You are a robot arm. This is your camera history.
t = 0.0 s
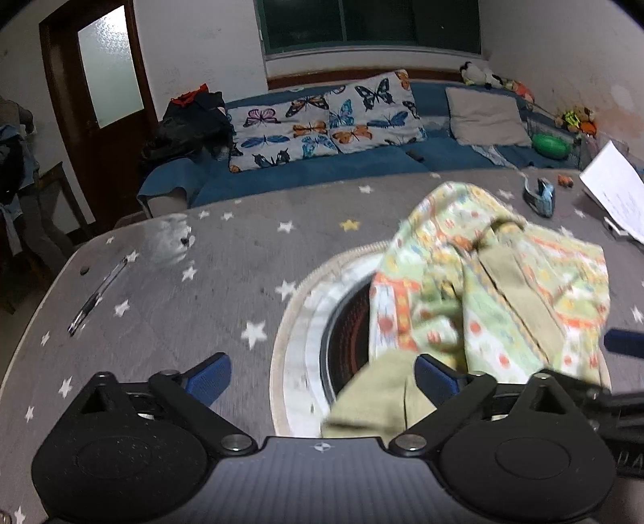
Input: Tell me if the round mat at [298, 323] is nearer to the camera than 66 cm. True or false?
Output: true
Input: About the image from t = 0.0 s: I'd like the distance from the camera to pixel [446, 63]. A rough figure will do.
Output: 192 cm
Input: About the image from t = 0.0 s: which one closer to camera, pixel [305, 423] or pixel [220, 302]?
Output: pixel [305, 423]
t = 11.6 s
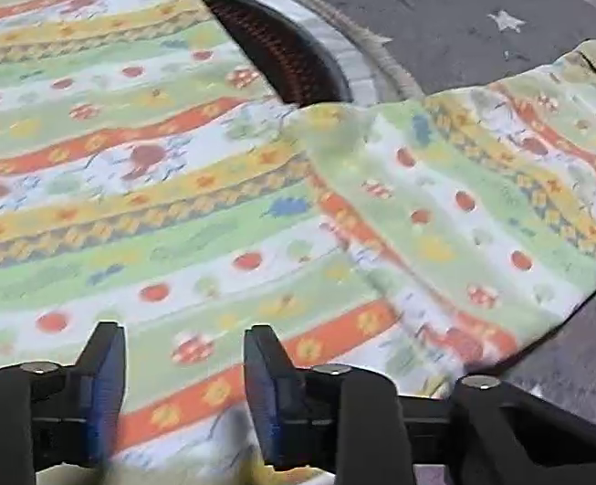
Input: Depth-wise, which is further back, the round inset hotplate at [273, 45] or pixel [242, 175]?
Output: the round inset hotplate at [273, 45]
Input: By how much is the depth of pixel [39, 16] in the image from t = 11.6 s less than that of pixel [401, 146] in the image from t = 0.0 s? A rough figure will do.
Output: 125 cm
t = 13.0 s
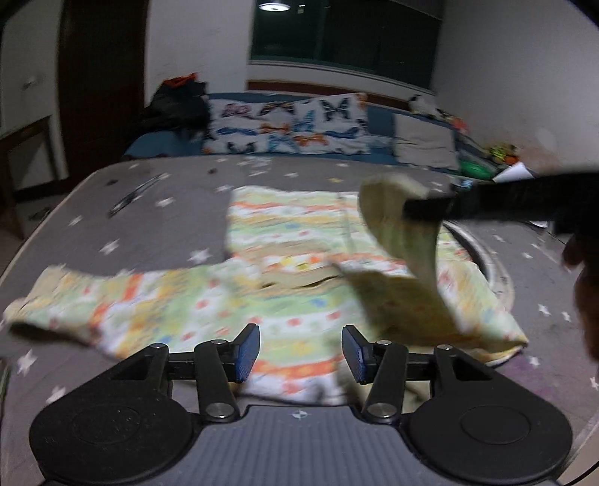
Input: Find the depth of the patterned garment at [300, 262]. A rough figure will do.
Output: 29 cm
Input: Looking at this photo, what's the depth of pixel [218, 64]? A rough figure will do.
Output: 160 cm
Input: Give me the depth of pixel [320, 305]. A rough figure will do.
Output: 24 cm
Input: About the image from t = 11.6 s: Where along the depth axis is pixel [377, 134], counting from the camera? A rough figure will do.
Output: 29 cm
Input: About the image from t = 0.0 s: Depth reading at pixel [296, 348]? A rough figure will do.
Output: 25 cm
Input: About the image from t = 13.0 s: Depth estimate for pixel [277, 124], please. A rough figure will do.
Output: 171 cm
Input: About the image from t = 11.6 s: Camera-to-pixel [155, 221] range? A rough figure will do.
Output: 24 cm
